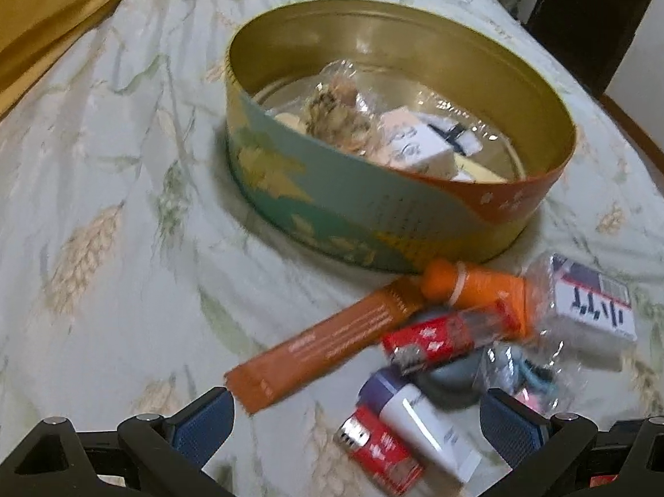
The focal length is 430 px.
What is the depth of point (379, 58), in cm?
39.1
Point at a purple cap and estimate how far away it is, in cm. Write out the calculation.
Position in the image: (386, 382)
Edges: (364, 405), (397, 372)
Size in pixels = sqrt((397 - 364)^2 + (405 - 372)^2) = 47 px
True size ≈ 2.3 cm
Distance from the camera = focal length * true size / size in pixels = 430 * 2.3 / 47 = 21.0 cm
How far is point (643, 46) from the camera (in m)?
1.530
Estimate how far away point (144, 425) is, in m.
0.088
